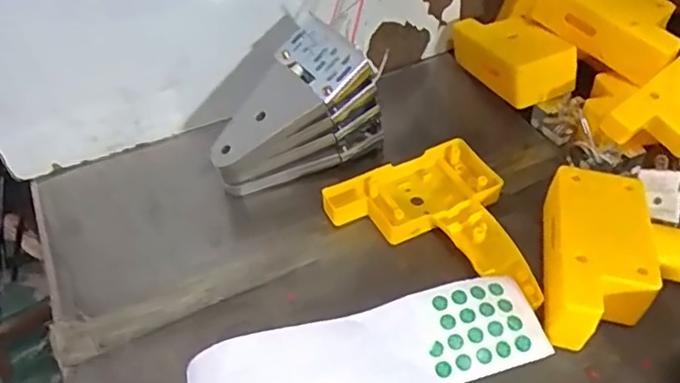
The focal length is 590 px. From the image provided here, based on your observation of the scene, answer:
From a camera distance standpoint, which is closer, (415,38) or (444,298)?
(444,298)

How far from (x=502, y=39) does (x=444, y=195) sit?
0.165 m

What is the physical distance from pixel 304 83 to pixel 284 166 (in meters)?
0.069

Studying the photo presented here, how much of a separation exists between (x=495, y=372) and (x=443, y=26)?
36.0 cm

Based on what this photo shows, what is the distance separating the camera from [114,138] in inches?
20.64

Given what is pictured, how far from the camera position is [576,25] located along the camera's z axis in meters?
0.509

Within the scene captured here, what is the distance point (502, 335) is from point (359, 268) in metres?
0.108

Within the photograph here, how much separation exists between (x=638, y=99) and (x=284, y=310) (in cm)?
31.3

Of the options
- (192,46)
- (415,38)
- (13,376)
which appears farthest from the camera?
(13,376)

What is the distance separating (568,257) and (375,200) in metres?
0.149

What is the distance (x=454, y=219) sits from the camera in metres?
0.432

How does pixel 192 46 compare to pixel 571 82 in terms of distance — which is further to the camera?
pixel 192 46

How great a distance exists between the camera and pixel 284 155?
1.519 ft

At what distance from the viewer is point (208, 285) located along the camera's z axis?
0.420 metres

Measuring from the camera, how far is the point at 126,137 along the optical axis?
537 mm

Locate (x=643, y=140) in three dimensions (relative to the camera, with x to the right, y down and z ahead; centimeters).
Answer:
(25.5, -4.3, 49.9)

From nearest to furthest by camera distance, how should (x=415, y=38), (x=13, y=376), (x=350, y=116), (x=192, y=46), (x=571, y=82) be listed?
1. (x=350, y=116)
2. (x=571, y=82)
3. (x=415, y=38)
4. (x=192, y=46)
5. (x=13, y=376)

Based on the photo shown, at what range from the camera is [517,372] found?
14.01 inches

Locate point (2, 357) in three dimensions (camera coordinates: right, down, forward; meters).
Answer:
(-0.667, 0.327, 1.171)

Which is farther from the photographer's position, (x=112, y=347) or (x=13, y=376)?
(x=13, y=376)

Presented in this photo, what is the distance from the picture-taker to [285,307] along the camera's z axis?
0.398 m

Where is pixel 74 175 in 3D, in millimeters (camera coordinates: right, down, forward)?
(-226, -14, 504)

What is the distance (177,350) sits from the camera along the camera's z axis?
37.5 cm
